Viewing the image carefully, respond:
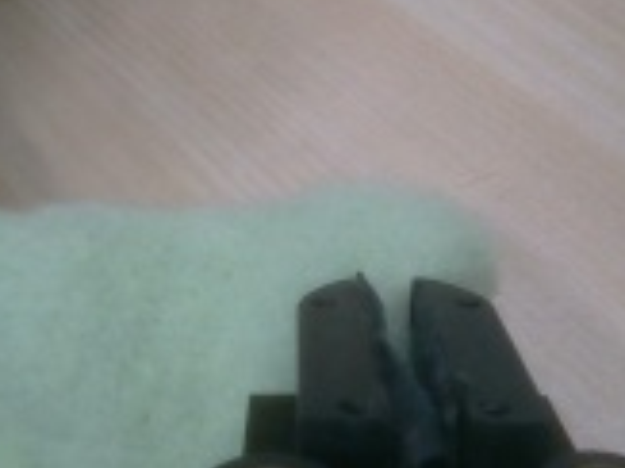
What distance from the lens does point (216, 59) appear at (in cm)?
17.4

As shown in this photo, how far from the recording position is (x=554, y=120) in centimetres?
14.8

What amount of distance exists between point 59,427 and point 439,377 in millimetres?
58

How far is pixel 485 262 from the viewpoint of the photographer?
0.132 m

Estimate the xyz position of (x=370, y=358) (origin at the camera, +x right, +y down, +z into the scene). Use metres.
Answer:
(0.006, 0.013, 0.085)

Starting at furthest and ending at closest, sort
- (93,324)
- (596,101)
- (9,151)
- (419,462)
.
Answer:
1. (9,151)
2. (596,101)
3. (93,324)
4. (419,462)

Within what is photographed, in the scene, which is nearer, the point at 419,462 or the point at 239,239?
the point at 419,462

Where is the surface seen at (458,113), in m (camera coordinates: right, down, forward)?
(0.026, -0.022, 0.154)

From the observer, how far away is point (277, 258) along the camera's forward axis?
0.395 feet

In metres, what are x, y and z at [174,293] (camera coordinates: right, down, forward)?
(-0.021, 0.009, 0.124)

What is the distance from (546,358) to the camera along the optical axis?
5.04 inches

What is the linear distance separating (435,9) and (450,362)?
0.333 feet

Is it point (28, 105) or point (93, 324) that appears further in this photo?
point (28, 105)

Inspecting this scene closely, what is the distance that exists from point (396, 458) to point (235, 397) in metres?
0.035

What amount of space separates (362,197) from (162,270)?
0.032m

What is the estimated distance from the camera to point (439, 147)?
0.151 metres

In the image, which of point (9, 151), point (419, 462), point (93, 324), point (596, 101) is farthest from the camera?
point (9, 151)

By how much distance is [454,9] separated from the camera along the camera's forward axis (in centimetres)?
16.6

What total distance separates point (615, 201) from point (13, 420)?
100 mm

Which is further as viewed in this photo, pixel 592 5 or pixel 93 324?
pixel 592 5

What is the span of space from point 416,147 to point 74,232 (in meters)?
0.062

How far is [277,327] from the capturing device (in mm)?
114

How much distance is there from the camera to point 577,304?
13.1 centimetres
